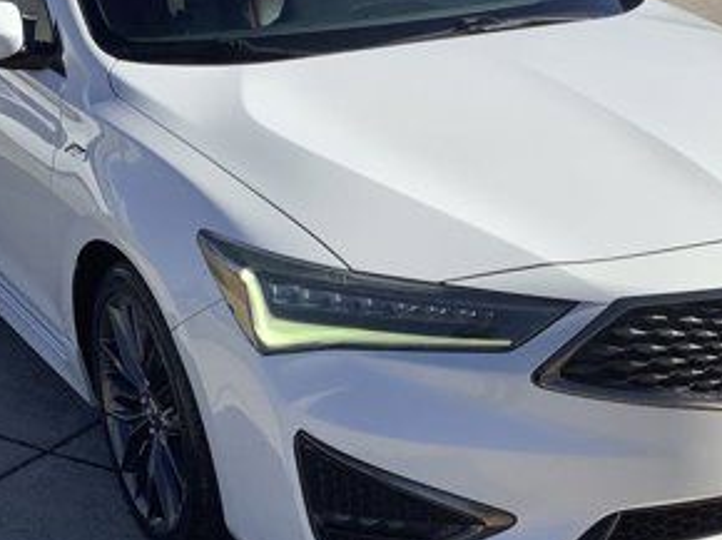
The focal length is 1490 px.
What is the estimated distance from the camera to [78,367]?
12.9 ft

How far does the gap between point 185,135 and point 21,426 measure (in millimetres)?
1432

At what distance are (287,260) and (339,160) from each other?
1.06 ft

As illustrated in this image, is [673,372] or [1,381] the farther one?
[1,381]

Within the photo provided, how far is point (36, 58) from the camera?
394cm

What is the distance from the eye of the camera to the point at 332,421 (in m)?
2.89

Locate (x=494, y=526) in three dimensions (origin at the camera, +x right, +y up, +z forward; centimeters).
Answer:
(26, -49, 287)

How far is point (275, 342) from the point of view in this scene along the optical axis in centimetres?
296

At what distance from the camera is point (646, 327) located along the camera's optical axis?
9.22ft

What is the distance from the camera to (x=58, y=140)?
151 inches

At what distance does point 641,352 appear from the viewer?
9.24 feet

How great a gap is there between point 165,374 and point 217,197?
52 centimetres

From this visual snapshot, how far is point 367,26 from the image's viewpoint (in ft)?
13.2

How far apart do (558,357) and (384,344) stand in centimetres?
34

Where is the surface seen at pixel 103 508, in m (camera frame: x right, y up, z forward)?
(-0.68, -0.63, 3.95)

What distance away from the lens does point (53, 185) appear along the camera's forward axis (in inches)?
152

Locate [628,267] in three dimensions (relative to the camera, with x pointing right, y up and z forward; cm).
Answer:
(51, 0, 284)

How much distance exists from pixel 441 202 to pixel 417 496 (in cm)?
60

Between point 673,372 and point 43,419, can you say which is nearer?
point 673,372

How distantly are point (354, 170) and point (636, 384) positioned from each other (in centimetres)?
77
